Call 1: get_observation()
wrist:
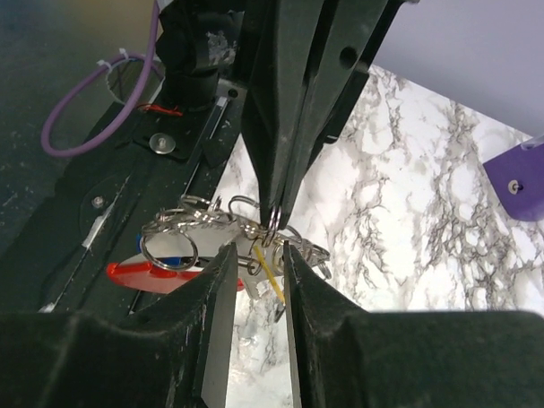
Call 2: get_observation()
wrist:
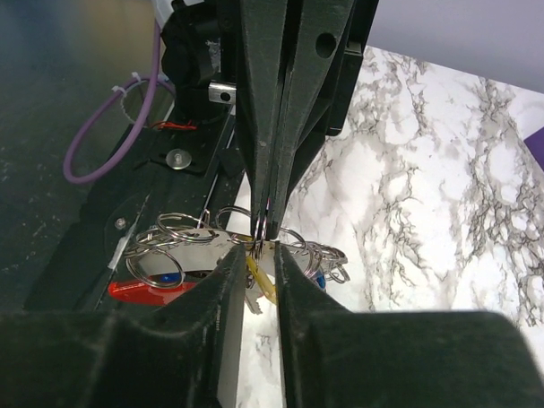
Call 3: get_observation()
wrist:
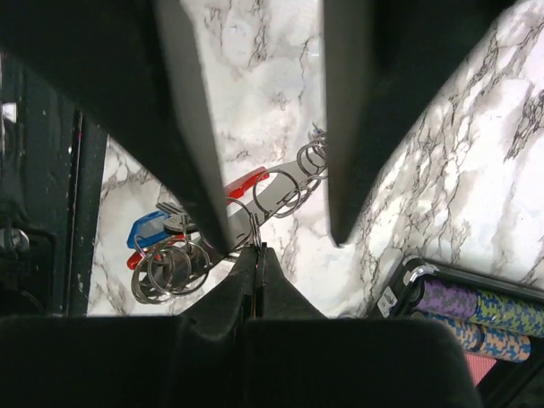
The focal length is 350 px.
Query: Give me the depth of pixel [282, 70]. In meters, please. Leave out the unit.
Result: 0.303
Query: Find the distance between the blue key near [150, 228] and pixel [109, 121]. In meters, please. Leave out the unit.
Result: 0.100
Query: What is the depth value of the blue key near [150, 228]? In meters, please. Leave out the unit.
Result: 0.154
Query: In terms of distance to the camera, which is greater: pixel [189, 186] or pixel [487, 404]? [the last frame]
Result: pixel [487, 404]
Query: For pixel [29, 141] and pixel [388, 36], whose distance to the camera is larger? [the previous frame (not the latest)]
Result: pixel [388, 36]
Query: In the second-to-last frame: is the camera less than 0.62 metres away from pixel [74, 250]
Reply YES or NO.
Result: YES
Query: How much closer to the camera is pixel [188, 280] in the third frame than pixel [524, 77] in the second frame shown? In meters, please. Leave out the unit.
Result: 0.484
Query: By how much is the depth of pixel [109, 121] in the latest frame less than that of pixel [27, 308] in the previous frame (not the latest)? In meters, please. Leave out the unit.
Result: 0.259
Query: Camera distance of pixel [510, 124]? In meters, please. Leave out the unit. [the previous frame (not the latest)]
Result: 0.549
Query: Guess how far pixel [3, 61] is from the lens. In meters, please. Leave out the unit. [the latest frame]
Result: 0.289
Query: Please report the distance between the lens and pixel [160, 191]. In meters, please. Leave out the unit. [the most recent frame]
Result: 0.346
